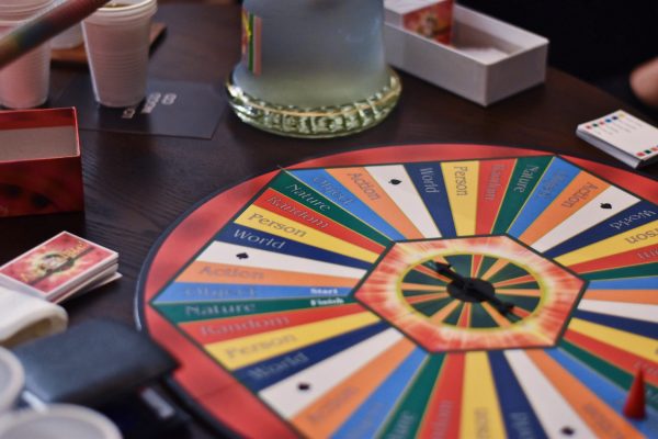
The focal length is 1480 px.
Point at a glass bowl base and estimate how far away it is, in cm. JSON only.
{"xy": [316, 115], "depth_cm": 125.4}
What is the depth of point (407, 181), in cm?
119.9
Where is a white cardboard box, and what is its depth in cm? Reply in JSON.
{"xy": [472, 57], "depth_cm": 131.2}
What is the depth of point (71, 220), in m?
1.147
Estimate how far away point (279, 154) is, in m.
1.237
